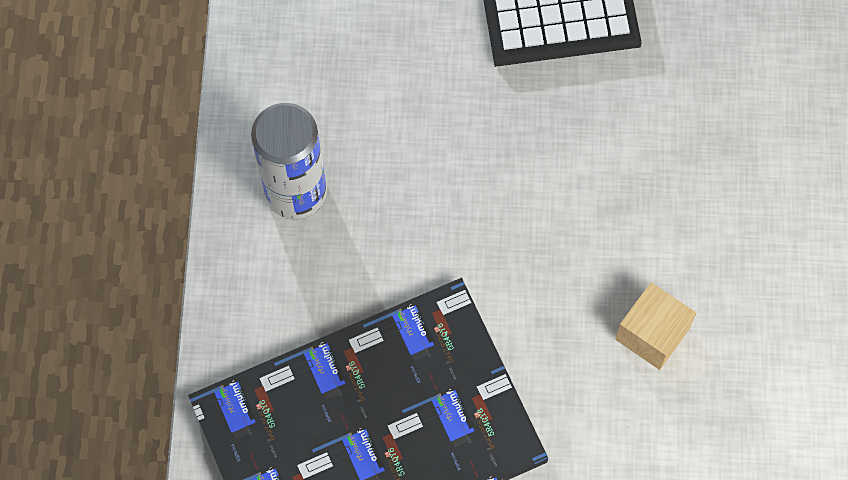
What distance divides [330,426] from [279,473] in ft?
0.18

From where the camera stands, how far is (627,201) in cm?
162.4

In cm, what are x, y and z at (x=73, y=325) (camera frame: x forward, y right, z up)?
(250.6, -46.3, -11.3)

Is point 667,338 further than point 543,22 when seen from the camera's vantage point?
No

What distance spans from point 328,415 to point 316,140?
226 mm

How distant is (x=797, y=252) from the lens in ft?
5.27

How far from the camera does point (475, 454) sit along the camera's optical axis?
1.53 meters

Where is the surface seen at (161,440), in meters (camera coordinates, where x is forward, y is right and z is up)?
(2.453, -0.339, -0.259)

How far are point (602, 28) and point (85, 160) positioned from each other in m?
1.11

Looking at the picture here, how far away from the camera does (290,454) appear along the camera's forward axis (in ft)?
5.04

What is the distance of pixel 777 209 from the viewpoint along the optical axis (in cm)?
162.1

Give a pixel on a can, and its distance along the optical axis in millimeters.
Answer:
(289,160), 1497 millimeters

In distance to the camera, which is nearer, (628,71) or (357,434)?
(357,434)

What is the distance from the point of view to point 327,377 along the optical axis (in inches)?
61.27

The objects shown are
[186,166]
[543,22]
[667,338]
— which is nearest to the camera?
[667,338]

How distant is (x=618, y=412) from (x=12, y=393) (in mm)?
1150

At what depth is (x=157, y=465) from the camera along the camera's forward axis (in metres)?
2.44

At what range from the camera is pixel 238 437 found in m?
1.54
